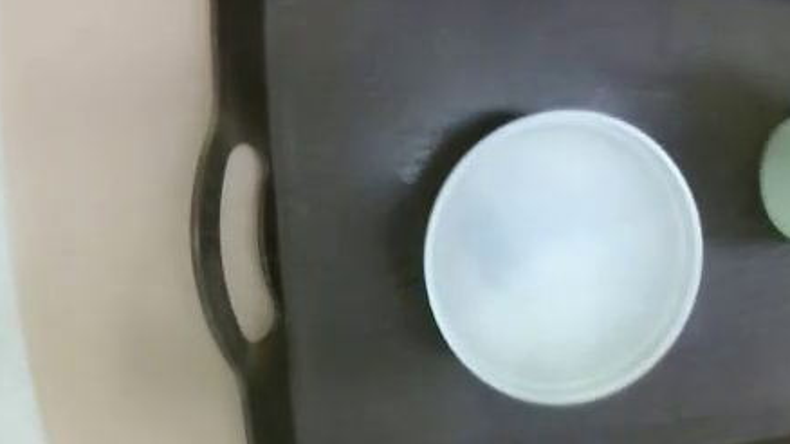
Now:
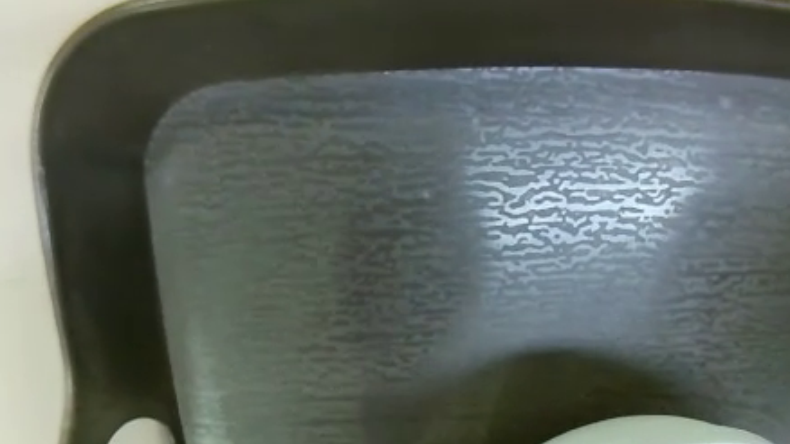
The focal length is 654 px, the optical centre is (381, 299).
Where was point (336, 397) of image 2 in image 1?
[368, 137]
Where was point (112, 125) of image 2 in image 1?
out of view
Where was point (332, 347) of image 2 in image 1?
[367, 104]
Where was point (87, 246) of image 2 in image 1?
[229, 39]
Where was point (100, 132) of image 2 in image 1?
out of view
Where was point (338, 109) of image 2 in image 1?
out of view
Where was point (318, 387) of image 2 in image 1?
[358, 129]
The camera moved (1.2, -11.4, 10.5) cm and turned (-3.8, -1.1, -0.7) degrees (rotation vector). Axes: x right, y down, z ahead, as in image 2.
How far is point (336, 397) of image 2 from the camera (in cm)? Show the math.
In image 1: (368, 137)
Lens distortion: small
Corrected for the turn = (368, 137) rotated by (3.8, 1.1, 0.7) degrees = (383, 90)
Parallax in y = 90 - 397 = -307 px
Pixels from centre = 90 - 299 = -209 px
Depth = (focal length * move down - pixels from centre * move ahead) / parallax = (654 * (-11.4) - (-209) * 10.5) / (-307) = (-7455.6 - (-2194.5)) / (-307) = -5261.1 / (-307) = 17.1 cm
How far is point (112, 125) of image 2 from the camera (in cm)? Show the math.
In image 1: out of view, so can't triangulate
Estimated depth: about 13.8 cm
